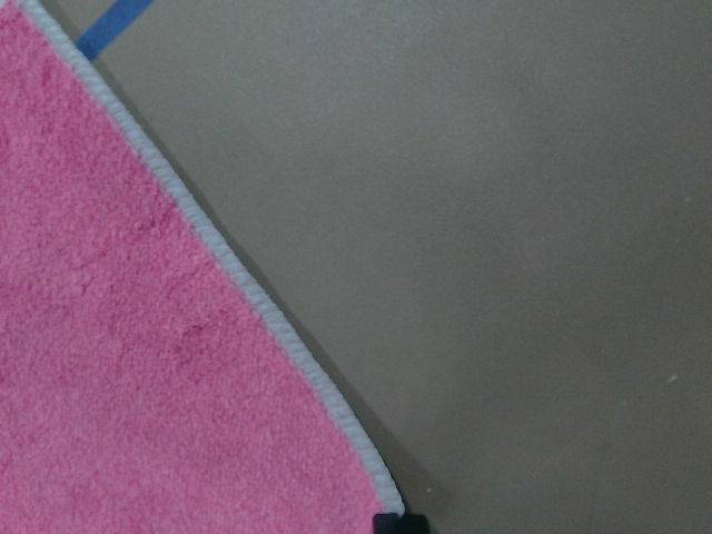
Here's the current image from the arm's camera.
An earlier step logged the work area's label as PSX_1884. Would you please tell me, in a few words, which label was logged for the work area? PSX_1884
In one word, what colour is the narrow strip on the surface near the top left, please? Blue
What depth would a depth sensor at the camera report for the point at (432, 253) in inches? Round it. 6 inches
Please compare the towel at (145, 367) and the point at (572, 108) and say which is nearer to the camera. the point at (572, 108)
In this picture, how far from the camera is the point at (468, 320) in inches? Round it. 6 inches
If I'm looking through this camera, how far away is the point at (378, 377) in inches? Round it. 6 inches
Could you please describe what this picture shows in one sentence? A pink, fuzzy cloth with a pale stitched border lies on a plain grey-brown surface, with a short blue strip near the top left and a small dark object at the bottom edge.
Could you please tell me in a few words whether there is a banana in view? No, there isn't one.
